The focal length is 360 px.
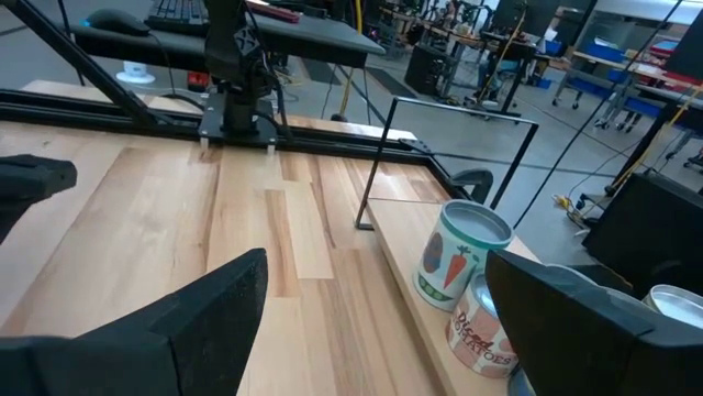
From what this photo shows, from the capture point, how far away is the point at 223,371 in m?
0.08

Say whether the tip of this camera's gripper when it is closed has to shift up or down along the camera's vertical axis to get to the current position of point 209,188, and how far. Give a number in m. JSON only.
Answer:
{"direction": "up", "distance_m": 0.034}

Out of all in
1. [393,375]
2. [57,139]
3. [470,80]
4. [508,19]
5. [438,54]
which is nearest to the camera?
[393,375]

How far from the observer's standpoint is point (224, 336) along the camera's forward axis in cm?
7.7

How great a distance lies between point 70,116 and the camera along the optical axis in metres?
0.54

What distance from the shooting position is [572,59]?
4.59 m

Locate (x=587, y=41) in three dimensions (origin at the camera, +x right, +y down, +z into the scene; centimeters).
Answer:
(311.7, -207.4, 461.7)

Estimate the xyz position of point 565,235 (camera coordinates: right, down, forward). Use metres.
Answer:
(1.443, 0.241, 2.363)

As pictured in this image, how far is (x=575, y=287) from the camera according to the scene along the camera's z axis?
0.08 meters

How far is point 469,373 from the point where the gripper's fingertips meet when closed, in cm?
22.3

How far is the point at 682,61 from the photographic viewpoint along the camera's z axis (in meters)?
2.19

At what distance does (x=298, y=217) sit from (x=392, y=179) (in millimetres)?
220

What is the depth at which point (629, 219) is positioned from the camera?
199.6 cm

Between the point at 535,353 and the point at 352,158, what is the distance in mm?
599

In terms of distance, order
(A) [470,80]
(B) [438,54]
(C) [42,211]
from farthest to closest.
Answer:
(A) [470,80], (B) [438,54], (C) [42,211]

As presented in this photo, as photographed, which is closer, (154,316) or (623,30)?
(154,316)

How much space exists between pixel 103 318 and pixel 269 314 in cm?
13.7

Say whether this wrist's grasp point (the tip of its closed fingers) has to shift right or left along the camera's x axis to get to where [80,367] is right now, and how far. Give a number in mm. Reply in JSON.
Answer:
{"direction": "left", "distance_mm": 42}

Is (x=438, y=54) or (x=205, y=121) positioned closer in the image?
(x=205, y=121)

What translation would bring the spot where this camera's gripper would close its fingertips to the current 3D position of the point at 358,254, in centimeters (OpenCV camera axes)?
(0.1, 4.9, 33.1)

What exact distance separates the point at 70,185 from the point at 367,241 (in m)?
0.32

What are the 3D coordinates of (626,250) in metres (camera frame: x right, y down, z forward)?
(1.568, 0.284, 1.991)

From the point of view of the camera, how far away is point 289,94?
323.3cm

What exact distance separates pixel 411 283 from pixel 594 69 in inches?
220.76

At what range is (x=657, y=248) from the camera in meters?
1.85

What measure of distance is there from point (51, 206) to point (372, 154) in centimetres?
48.6

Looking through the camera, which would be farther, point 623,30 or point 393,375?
point 623,30
